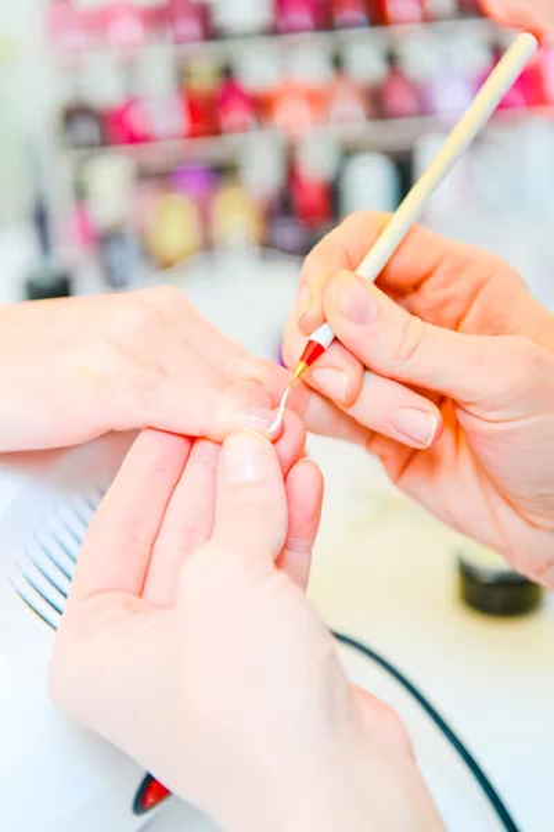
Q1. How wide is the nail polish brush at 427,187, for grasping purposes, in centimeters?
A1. 0.6

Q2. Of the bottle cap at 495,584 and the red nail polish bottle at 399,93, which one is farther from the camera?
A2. red nail polish bottle

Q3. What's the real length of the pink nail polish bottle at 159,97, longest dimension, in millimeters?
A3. 77

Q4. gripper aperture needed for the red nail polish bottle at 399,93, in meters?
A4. 0.030

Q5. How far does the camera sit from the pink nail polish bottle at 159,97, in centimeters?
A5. 104.2

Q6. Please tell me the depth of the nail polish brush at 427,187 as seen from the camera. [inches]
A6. 17.5

